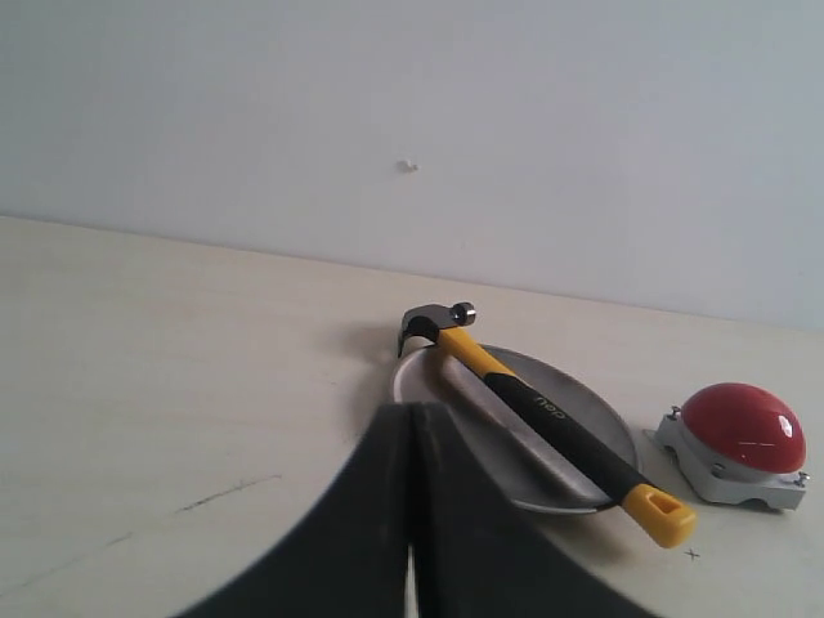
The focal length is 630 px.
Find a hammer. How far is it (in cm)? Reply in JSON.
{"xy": [667, 520], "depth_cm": 38.3}
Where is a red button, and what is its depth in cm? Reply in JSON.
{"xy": [742, 421], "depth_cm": 48.2}
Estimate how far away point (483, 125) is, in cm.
64.9
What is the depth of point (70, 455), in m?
0.378
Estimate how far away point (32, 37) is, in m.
0.535
